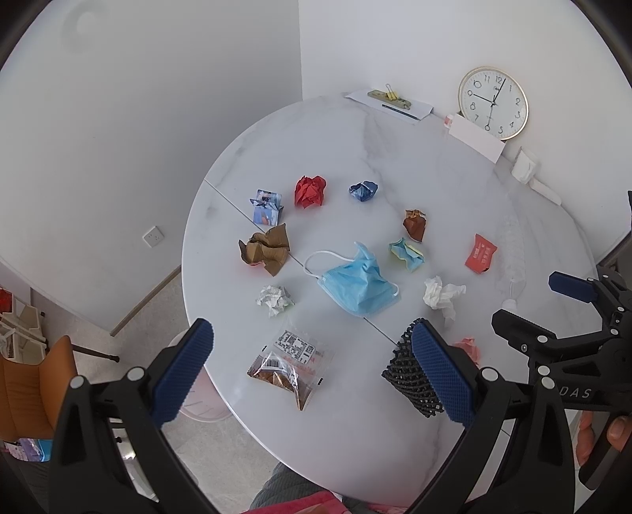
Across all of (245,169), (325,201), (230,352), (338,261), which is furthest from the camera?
(245,169)

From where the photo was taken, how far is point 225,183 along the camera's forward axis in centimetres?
52.6

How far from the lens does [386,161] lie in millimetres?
552

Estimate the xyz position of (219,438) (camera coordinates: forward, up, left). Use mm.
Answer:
(828, -830, 419)

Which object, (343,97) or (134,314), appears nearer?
(343,97)

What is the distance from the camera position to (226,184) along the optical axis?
0.524 metres

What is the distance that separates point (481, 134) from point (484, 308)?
55.9cm

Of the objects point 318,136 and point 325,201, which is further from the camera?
point 318,136

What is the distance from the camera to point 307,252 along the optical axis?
0.423 metres

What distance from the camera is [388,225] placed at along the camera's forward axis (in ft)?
1.473

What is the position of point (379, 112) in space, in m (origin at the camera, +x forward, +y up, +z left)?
(0.700, 0.493, -0.230)

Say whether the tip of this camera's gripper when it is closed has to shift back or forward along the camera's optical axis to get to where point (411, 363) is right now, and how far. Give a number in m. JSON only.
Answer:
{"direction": "forward", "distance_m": 0.123}

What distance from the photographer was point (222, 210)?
48.1 cm

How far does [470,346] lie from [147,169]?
1.150 m

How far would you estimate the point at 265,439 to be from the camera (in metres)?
0.269

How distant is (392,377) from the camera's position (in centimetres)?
26.7

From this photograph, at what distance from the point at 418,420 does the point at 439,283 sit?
222mm

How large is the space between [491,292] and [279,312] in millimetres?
393

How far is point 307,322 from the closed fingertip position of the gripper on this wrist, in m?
0.239

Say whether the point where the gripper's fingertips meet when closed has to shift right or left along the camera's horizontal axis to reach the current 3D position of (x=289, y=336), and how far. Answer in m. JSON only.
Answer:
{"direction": "left", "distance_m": 0.029}

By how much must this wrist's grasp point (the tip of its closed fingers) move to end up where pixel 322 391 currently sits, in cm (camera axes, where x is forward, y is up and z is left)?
(17.7, -15.4, -1.6)

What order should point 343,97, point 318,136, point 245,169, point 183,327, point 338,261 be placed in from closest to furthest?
point 338,261
point 245,169
point 318,136
point 343,97
point 183,327

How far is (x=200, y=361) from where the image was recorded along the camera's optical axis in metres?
0.094

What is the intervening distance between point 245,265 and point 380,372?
0.920 ft

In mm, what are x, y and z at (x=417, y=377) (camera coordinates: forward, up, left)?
(242, -141, -125)

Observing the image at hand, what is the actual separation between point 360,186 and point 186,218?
96.1 centimetres

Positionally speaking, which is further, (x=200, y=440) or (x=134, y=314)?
(x=134, y=314)
